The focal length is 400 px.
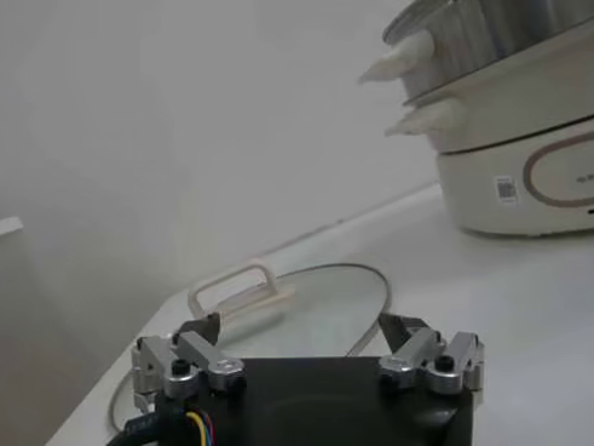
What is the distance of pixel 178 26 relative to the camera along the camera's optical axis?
65.9cm

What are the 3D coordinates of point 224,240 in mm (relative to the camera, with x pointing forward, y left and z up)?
(727, 134, -32)

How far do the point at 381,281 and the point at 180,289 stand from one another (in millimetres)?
459

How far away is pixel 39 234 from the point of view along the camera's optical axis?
0.704m

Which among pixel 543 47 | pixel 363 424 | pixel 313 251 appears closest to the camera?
pixel 363 424

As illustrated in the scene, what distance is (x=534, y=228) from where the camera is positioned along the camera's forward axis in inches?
12.59

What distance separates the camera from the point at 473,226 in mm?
382

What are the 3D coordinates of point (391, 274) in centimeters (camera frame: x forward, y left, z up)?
(40.5, -9.4, -5.2)

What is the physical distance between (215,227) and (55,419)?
516mm

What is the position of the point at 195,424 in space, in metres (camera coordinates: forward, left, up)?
(0.131, 0.034, -0.068)

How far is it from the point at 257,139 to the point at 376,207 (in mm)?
244

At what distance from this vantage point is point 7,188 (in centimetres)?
68.7

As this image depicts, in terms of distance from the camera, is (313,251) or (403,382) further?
(313,251)

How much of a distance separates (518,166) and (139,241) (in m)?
0.617

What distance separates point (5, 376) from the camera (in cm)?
74.4

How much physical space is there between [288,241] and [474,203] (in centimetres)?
41.3

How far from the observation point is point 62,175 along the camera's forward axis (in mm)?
689

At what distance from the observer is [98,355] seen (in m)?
0.749

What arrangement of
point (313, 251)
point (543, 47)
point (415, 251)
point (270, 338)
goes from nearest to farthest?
point (543, 47), point (270, 338), point (415, 251), point (313, 251)

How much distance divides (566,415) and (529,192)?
17.3cm

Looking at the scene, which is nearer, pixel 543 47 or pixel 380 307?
pixel 543 47

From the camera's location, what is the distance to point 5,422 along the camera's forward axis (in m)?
0.760
